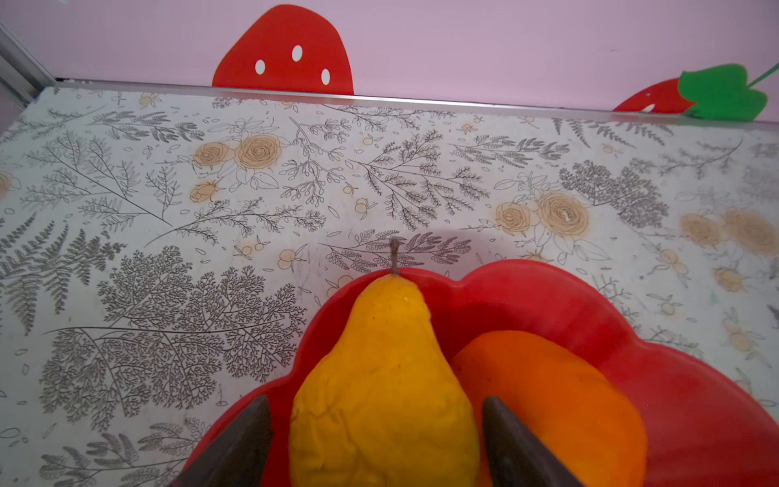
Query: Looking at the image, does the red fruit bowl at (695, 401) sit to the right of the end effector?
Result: yes
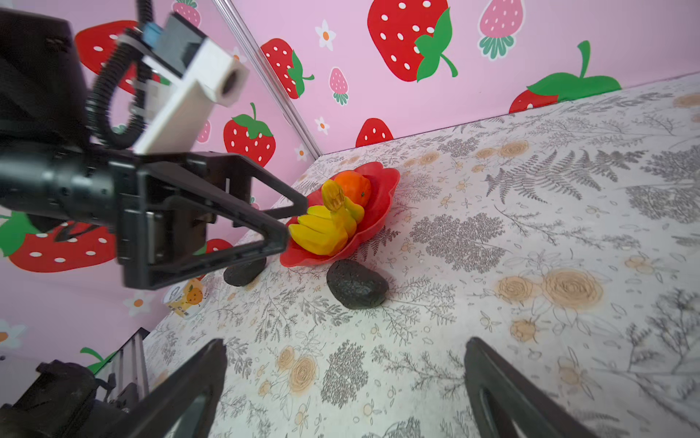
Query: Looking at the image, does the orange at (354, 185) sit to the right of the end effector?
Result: yes
